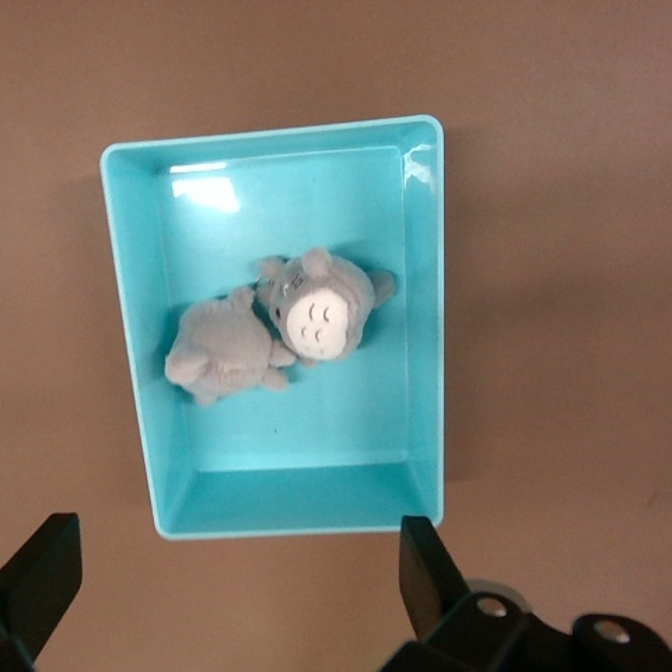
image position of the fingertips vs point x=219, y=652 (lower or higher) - higher
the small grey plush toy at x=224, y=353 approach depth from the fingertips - 0.286 metres
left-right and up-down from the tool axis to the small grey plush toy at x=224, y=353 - left 0.031 metres; up 0.028 metres
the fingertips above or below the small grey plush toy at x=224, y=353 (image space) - below
